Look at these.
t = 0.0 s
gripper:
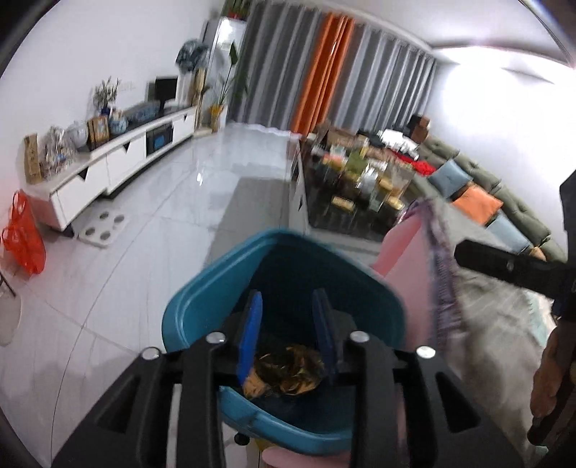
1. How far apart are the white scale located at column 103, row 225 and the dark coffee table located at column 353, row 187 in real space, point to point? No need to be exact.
143 centimetres
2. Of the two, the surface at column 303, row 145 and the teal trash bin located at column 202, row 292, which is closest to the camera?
The teal trash bin located at column 202, row 292
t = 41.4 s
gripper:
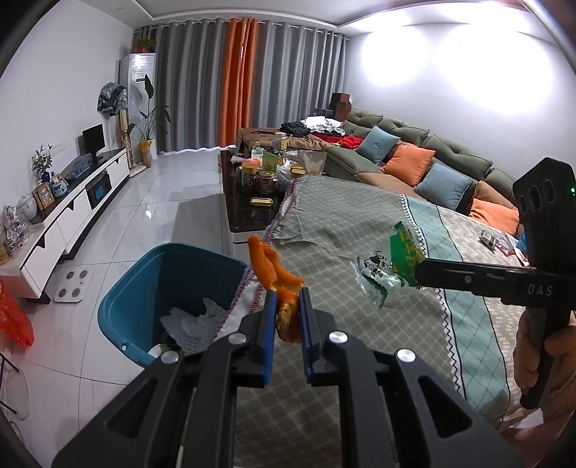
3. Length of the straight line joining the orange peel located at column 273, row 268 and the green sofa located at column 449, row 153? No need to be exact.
199 centimetres
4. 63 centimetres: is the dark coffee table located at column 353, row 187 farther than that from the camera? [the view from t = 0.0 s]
Yep
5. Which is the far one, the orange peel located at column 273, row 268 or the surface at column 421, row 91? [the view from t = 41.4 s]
The surface at column 421, row 91
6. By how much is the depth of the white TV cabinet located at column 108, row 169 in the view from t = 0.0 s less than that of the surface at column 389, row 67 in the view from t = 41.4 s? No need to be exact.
103 centimetres
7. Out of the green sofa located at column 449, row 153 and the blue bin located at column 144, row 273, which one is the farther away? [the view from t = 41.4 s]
The green sofa
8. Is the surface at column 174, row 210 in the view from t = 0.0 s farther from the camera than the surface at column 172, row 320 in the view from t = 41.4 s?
Yep
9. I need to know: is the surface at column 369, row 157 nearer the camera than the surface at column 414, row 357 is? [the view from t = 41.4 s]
Nope
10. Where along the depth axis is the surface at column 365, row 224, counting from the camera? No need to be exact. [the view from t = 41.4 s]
31 centimetres
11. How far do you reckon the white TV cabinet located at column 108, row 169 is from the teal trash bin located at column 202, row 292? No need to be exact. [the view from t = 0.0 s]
146 centimetres
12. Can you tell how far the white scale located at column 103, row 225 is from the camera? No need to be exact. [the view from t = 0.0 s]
99 centimetres
